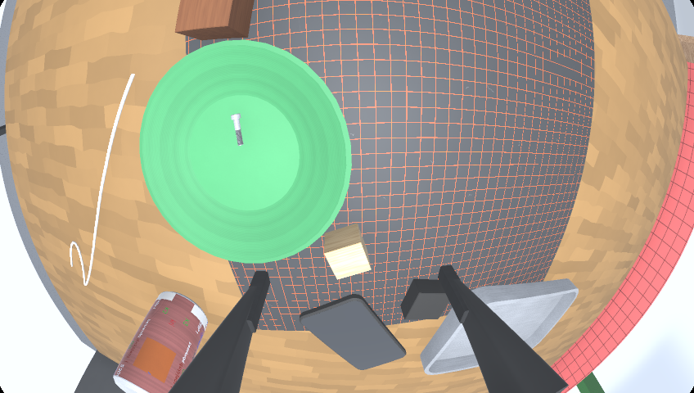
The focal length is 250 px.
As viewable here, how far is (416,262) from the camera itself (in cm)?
20.0

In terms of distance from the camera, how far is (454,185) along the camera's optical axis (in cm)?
17.2

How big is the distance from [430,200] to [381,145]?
0.056 metres

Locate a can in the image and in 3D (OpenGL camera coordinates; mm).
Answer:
(162, 345), at (-164, -133, -146)

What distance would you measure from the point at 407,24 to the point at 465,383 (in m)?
0.577

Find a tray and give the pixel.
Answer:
(516,315)

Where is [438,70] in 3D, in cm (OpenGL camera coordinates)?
(5.9, 8.2, -13.8)

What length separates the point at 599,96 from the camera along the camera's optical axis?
0.142 metres

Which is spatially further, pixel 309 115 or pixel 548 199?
pixel 548 199

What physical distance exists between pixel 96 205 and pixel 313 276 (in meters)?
0.241

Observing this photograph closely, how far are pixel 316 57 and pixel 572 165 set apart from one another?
252 millimetres

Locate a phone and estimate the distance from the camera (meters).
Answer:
(353, 332), 0.224 meters

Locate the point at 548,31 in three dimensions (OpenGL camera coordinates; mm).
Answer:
(166, 136, -121)

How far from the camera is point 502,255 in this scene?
20.7 cm

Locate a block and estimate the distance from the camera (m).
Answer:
(346,251), 0.159 m

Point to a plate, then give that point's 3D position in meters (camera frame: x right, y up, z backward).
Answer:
(257, 176), at (-0.060, 0.013, -0.157)

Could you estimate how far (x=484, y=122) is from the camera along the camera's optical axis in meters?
0.153

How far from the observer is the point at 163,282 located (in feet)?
0.662

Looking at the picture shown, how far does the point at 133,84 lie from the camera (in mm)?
124

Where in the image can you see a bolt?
(237, 128)

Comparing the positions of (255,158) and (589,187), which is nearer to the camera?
(255,158)

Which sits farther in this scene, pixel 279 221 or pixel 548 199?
pixel 548 199

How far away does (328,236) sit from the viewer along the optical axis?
17.6 cm
